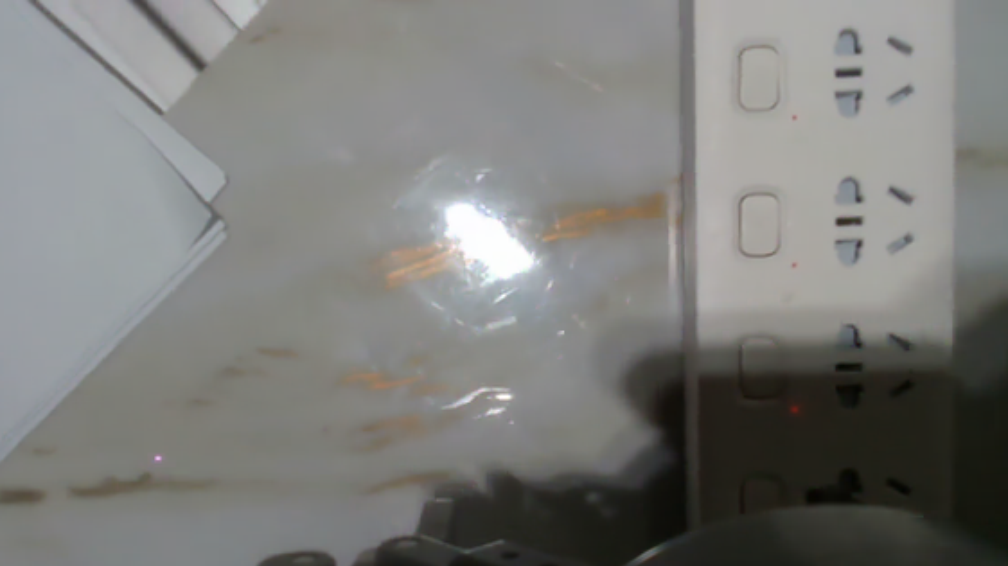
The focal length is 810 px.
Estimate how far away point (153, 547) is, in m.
0.287
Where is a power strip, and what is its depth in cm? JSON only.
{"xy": [814, 74], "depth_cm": 23.5}
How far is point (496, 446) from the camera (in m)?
0.276
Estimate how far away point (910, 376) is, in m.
0.236
